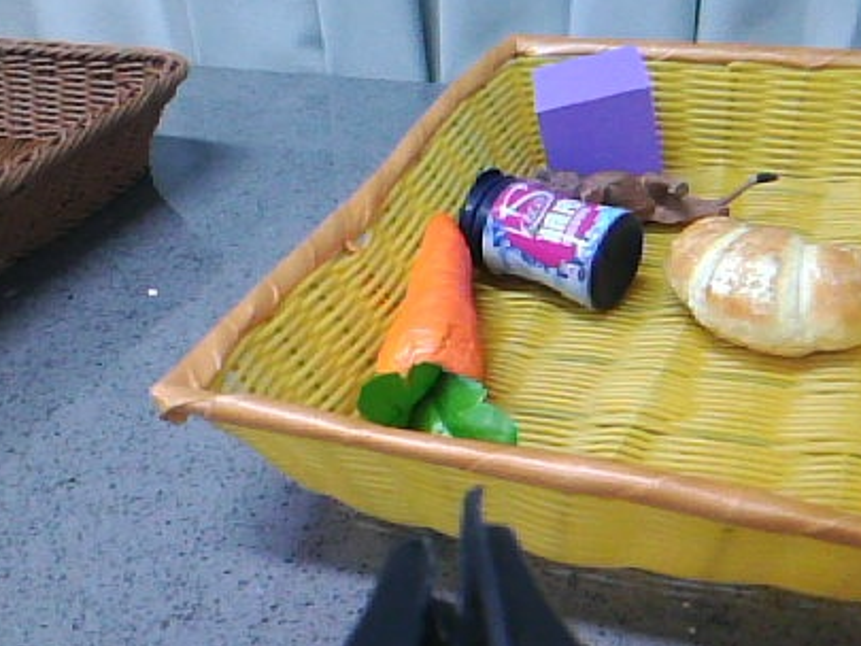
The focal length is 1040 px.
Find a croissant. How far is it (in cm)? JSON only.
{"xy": [770, 290], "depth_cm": 42.6}
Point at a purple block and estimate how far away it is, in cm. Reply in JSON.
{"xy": [596, 103], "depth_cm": 53.4}
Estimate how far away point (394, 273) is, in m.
0.470
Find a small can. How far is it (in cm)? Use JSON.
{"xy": [538, 234], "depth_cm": 47.9}
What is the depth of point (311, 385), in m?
0.393
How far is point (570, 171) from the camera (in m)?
0.554
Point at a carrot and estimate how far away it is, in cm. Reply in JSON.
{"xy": [434, 330], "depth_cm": 40.0}
